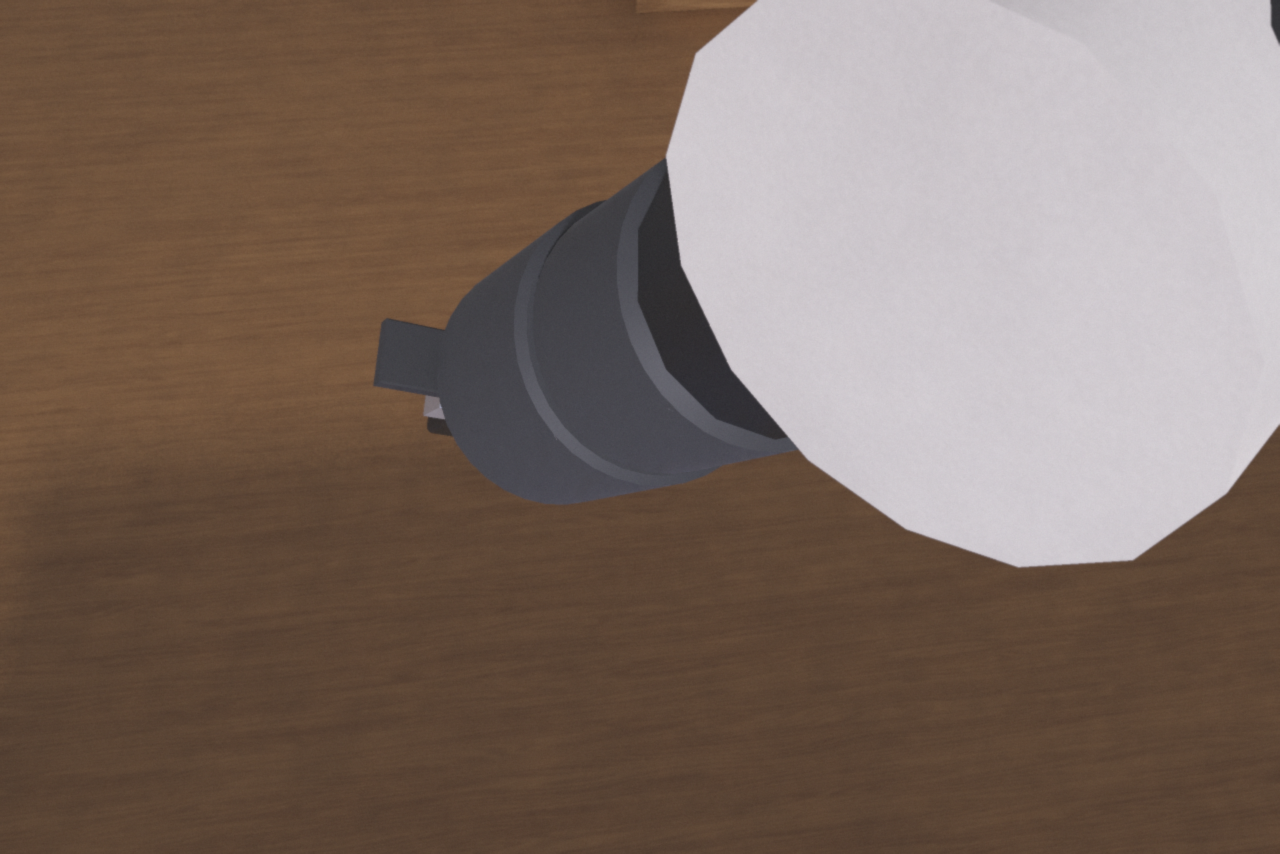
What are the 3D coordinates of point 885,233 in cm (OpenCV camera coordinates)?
(2.6, -2.0, 11.8)

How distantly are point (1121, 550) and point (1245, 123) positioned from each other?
46mm

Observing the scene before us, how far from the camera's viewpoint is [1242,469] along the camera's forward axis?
0.352 ft

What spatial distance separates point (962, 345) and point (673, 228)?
0.227ft

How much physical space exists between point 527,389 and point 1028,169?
0.453 ft

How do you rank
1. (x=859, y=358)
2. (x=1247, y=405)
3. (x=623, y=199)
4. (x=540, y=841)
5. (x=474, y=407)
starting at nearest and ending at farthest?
(x=1247, y=405) → (x=859, y=358) → (x=623, y=199) → (x=474, y=407) → (x=540, y=841)

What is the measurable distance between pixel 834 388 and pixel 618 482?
10.3 centimetres

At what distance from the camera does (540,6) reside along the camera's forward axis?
2447mm

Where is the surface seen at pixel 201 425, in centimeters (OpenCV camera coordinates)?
(-65.4, -0.2, 169.4)

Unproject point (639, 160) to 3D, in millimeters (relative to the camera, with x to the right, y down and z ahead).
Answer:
(-1, -496, 2114)

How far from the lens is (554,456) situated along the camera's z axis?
0.236 m

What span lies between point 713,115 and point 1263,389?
62mm

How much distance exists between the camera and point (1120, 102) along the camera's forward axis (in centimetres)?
9.2

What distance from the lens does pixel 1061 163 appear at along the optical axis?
0.323 feet

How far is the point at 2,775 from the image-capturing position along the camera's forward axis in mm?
1350

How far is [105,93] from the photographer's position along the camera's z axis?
2221mm

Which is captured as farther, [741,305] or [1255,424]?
[741,305]

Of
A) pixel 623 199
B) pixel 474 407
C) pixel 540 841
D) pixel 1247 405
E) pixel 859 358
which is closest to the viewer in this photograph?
pixel 1247 405

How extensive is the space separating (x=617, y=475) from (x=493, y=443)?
36 millimetres

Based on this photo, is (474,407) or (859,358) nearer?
(859,358)

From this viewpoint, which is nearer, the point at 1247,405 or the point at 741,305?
the point at 1247,405

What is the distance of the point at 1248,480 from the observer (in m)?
1.659

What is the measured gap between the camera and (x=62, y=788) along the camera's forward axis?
52.78 inches
